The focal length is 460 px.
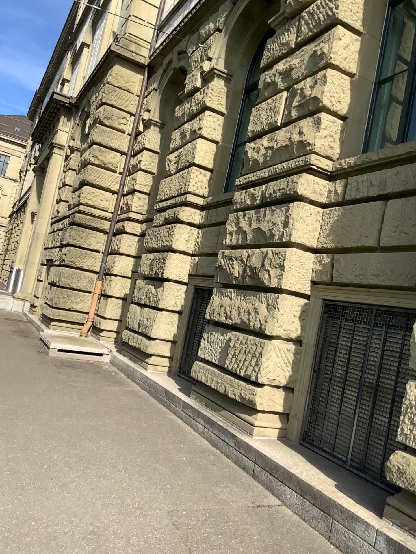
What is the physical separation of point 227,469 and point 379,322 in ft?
6.42

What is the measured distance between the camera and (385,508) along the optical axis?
10.6ft

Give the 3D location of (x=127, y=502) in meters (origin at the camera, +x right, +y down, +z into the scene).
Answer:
(-0.57, 1.67, 3.34)

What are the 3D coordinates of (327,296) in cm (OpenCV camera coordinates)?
(127, 27, 489)

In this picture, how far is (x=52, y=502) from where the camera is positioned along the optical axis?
3.15 meters

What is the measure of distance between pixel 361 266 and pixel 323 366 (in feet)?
3.99

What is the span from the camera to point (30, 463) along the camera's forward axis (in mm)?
3650

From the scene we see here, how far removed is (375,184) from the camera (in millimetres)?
4496

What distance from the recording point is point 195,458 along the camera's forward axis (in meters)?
4.30

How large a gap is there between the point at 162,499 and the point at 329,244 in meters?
2.97

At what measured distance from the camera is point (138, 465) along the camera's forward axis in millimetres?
3943

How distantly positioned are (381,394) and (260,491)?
4.55ft

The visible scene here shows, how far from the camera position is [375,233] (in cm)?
438

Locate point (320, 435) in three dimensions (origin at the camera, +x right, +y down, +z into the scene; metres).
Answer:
(1.17, 1.70, 4.77)

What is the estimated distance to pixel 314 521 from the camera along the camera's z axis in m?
3.51

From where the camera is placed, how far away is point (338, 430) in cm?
456
